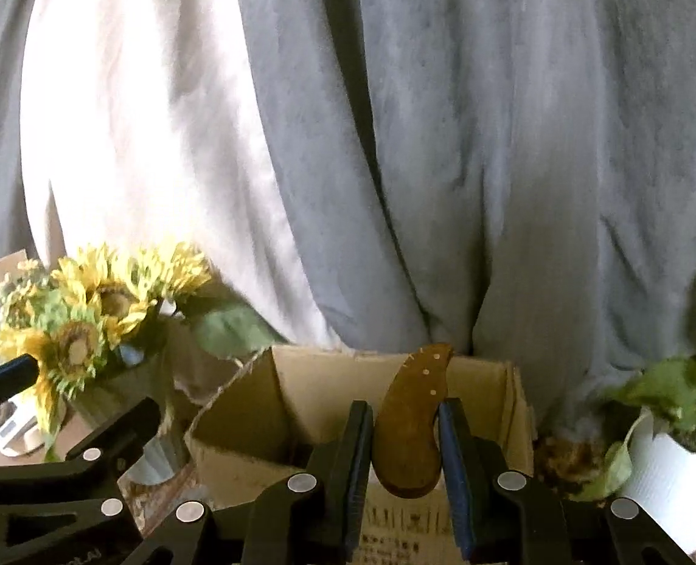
Estimate depth: the surface at (x=213, y=472). Answer in millimeters. A rough figure will do. Answer in JSON.
Answer: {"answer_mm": 229}
What's the straight distance from the surface at (x=617, y=49) over to the surface at (x=372, y=505) (millimeters)? A rough figure will do. Answer in JSON.
Answer: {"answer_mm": 423}
The surface at (x=617, y=49) — depth (millimeters)? A rough figure will do. Answer in JSON.
Answer: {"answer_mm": 231}
Which one's further back, the surface at (x=372, y=505) or the surface at (x=365, y=312)? Answer in JSON.
Answer: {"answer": "surface at (x=365, y=312)"}
Please determine how far apart the surface at (x=213, y=472) and the surface at (x=365, y=312) are. Answer in millimeters. A rough figure will do. Answer in JSON.
Answer: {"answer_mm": 203}
Depth to the surface at (x=565, y=421), please. Answer in millimeters. A rough figure will do. Answer in JSON.
Answer: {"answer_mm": 347}
